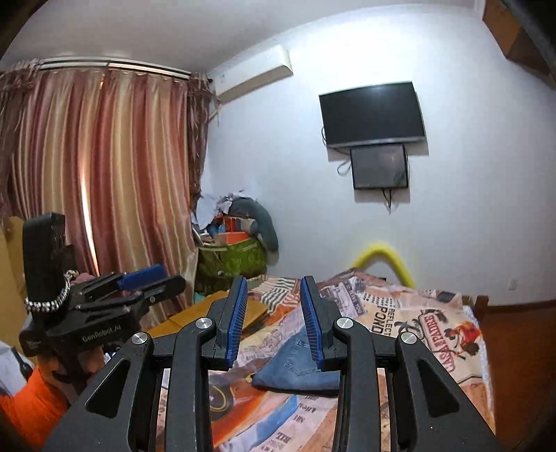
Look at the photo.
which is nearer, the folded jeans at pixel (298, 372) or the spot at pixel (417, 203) Looking at the folded jeans at pixel (298, 372) and the spot at pixel (417, 203), the camera sits closer to the folded jeans at pixel (298, 372).
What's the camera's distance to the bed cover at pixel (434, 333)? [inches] From the viewpoint of this photo, the bed cover at pixel (434, 333) is 18.3 inches away.
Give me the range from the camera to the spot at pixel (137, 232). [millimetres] The range from the camera to the spot at pixel (137, 232) is 1484 millimetres.
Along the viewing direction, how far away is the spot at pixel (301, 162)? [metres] The spot at pixel (301, 162) lies at roughly 1.675 metres from the camera.
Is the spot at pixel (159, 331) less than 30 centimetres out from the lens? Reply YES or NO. NO.
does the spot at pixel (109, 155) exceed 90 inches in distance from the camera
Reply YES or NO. NO.
